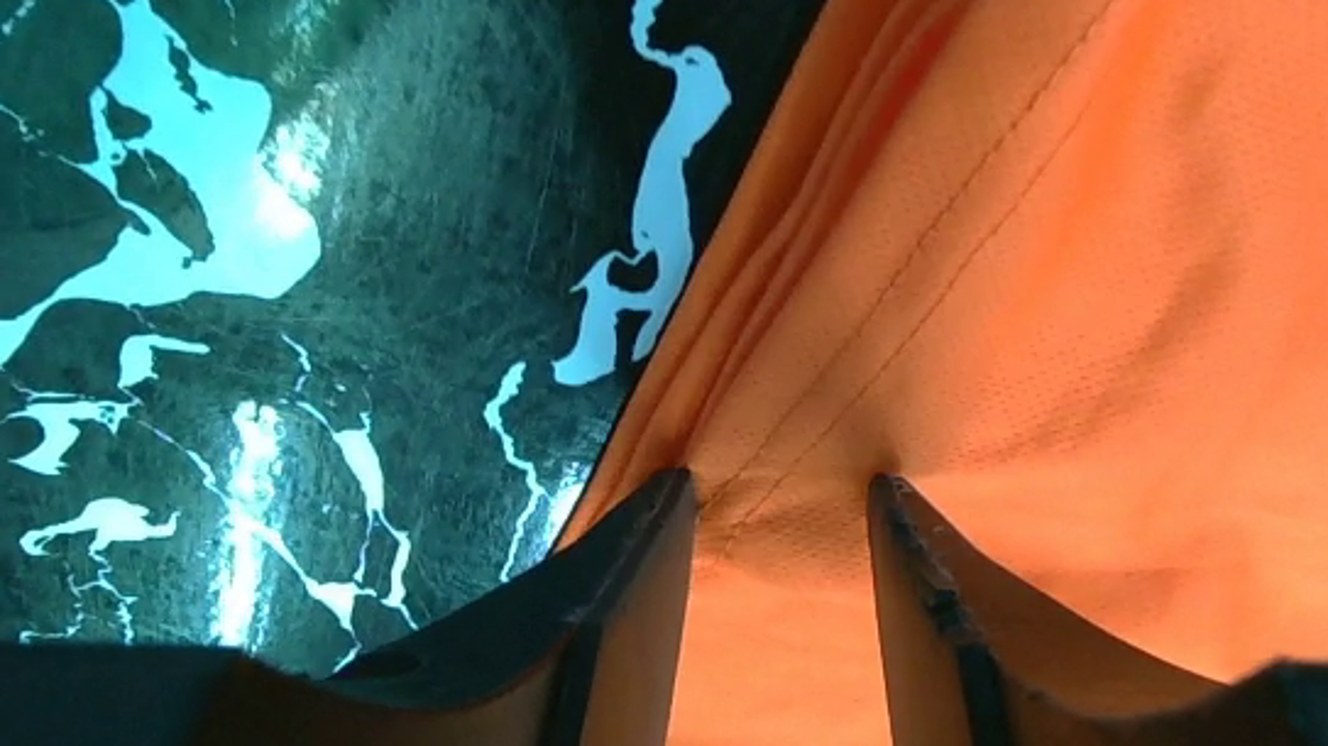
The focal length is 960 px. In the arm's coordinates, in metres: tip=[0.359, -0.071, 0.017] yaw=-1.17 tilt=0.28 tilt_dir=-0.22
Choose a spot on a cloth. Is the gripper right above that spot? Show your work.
Cloth: pixel (1138, 231)
Spot straight below the gripper: (774, 497)
Gap right in the image ≈ 0.051 m
Gap up in the image ≈ 0.043 m
Image right, in the arm's axes = (cos(yaw), sin(yaw)) = (cos(-1.17), sin(-1.17)) = (0.390, -0.921)
Image up, in the arm's axes = (-sin(yaw), cos(yaw)) = (0.921, 0.390)
Move = gap right · image right + gap up · image up = 0.051 · (0.390, -0.921) + 0.043 · (0.921, 0.390) = (0.059, -0.030) m
Goal = tip + move = (0.359, -0.071) + (0.059, -0.030) = (0.418, -0.101) m
Length of the move = √(0.059² + (-0.030)²) = 0.066 m
Lined up (within 0.02 m)? 0.066 ≥ 0.02, so no
